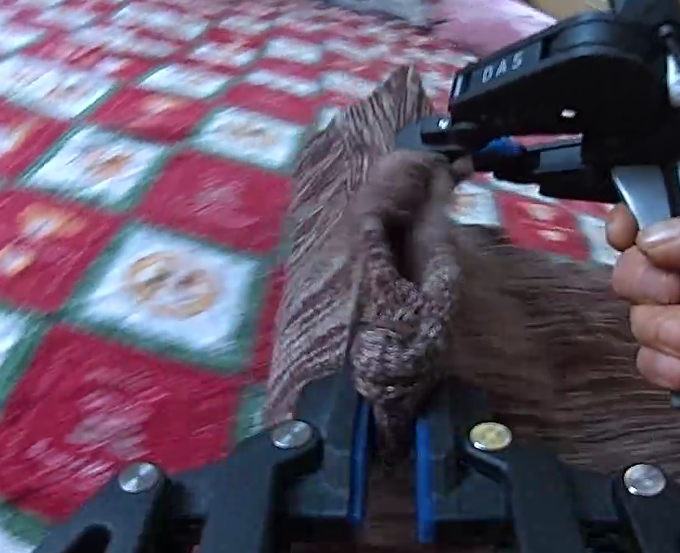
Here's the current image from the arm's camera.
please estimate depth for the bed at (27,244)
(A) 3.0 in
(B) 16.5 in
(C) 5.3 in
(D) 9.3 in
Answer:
D
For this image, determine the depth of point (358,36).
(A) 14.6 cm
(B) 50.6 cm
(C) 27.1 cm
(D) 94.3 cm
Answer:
D
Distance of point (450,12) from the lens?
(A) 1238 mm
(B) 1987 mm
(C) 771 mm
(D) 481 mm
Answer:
A
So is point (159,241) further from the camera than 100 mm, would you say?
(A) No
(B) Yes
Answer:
B
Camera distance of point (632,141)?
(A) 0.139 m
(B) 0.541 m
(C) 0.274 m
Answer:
A
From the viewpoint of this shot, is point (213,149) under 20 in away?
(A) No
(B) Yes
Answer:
B
